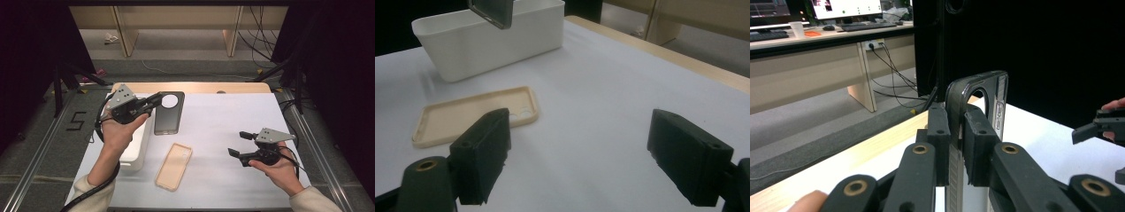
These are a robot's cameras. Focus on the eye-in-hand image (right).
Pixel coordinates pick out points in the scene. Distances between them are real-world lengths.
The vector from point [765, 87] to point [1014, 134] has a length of 1552 millimetres.
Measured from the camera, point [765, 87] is 1259 millimetres away.
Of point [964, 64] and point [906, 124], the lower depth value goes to point [906, 124].
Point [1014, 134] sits 505 millimetres from the camera.
